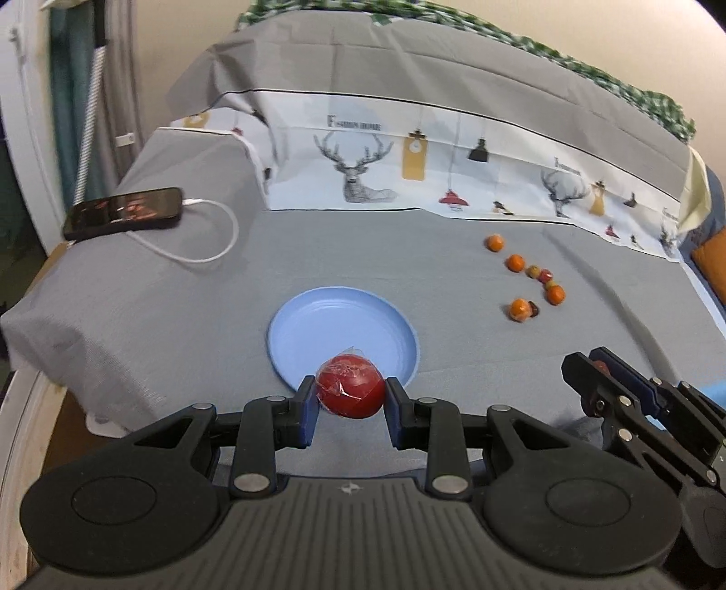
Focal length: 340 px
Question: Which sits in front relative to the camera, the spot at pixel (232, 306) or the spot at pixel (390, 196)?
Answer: spot at pixel (232, 306)

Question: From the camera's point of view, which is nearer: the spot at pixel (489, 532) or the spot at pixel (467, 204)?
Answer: spot at pixel (489, 532)

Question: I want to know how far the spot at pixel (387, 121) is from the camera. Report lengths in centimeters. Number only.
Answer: 71.2

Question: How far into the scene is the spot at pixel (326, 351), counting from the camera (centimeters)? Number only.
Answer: 44.4

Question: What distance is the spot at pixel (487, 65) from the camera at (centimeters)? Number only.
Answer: 62.6

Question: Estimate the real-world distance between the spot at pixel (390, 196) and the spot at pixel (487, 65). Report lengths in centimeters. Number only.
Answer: 43.2

